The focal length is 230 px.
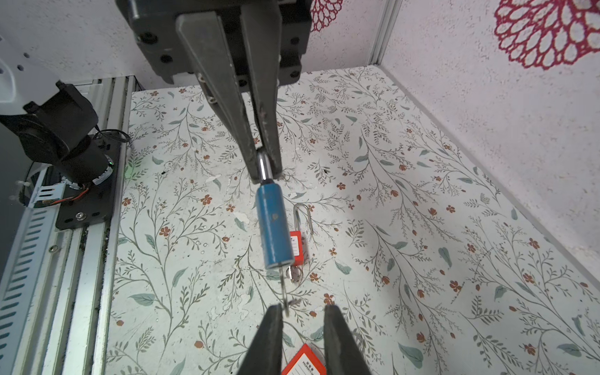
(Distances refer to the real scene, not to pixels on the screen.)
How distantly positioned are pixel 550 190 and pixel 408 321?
398mm

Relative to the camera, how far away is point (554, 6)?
384 millimetres

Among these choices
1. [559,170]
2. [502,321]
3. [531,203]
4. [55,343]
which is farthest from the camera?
[531,203]

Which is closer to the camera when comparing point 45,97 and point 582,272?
point 45,97

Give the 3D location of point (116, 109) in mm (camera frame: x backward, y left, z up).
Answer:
(-533, 414, 165)

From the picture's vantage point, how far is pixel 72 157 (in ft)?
1.175

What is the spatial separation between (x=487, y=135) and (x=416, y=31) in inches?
13.08

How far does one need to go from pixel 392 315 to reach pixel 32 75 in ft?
1.801

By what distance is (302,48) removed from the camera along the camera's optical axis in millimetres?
164

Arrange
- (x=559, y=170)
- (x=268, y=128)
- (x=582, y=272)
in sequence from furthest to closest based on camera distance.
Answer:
(x=559, y=170) > (x=582, y=272) > (x=268, y=128)

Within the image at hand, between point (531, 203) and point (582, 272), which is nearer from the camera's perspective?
point (582, 272)

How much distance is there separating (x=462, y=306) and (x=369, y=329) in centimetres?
14.9

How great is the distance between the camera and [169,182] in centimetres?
43.0

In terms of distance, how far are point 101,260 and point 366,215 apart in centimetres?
41.8

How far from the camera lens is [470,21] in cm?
50.8

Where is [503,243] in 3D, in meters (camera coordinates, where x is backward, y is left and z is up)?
(-0.409, -0.362, -0.093)

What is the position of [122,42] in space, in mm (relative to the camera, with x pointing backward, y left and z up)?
(-557, 422, 322)

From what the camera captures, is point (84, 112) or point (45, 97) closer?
point (45, 97)

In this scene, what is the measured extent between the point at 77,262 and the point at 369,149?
0.539 meters

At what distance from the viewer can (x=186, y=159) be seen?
464 millimetres

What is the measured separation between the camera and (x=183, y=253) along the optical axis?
35.8 cm

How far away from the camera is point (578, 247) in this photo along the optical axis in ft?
1.384

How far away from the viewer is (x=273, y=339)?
0.244 ft
